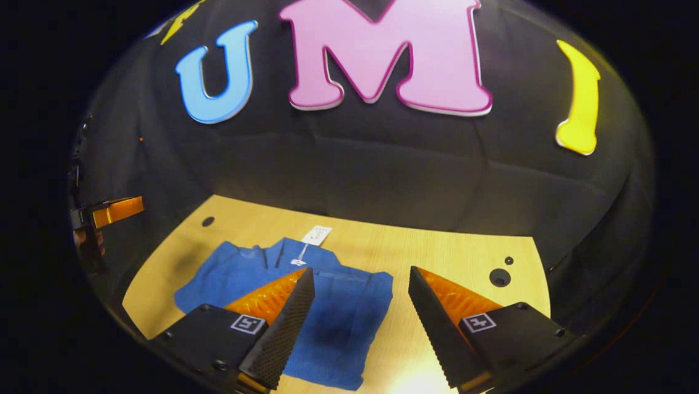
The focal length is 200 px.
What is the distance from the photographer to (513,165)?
11.17 inches

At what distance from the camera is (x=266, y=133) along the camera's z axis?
1.366 ft

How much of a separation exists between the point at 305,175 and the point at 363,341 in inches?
16.35

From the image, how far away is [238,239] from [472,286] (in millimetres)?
584

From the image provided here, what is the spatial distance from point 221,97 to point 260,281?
20.20 inches

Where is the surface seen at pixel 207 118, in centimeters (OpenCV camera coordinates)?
(-41.6, -26.1, 42.1)

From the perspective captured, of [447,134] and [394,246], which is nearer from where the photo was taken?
[447,134]

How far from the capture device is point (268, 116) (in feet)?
1.255

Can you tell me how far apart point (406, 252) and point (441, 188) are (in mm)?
175

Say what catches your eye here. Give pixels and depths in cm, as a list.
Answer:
- table [453, 249]: 39.8 cm
- garment [348, 318]: 27.4 cm

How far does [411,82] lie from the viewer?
0.831 ft

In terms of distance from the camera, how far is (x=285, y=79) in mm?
312

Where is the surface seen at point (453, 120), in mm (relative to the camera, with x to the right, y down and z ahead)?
(172, -147, 277)

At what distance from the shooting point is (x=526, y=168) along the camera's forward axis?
0.898ft

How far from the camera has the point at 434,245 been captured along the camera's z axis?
41.8cm

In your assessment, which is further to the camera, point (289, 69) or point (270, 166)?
point (270, 166)

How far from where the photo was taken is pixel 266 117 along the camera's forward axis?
15.16 inches

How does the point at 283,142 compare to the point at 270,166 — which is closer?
the point at 283,142
